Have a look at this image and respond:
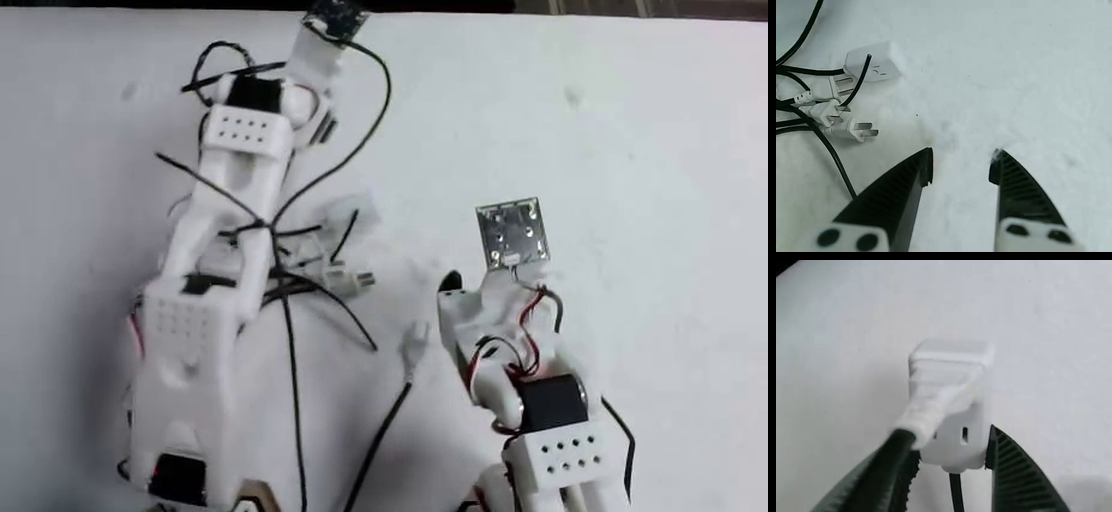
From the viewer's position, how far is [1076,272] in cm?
16.1

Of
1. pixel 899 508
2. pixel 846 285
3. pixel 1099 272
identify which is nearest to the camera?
pixel 899 508

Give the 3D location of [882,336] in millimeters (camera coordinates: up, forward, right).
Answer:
(31, 178, -39)

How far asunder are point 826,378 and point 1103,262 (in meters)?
0.18

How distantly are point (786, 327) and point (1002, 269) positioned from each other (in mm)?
144

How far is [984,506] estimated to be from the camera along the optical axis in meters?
0.16

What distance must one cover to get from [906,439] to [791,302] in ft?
0.51

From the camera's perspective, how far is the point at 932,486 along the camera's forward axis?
0.17 metres

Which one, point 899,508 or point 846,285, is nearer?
point 899,508

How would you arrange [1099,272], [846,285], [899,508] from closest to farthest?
1. [899,508]
2. [1099,272]
3. [846,285]

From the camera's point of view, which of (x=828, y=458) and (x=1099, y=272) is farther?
(x=828, y=458)

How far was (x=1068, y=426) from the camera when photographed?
16.0cm

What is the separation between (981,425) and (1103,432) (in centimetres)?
8.7

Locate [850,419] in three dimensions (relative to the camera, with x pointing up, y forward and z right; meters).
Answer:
(-0.021, 0.180, -0.059)

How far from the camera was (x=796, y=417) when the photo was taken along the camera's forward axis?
0.19 meters

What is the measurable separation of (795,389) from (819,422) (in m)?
0.03

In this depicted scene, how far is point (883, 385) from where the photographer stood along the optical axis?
0.18 meters

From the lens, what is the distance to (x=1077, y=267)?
16.1 centimetres

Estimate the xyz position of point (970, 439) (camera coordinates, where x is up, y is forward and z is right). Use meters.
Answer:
(-0.021, 0.112, 0.010)

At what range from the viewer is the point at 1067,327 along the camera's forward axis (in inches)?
6.34

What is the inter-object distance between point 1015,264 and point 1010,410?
0.08m

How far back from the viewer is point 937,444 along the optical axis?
0.373ft
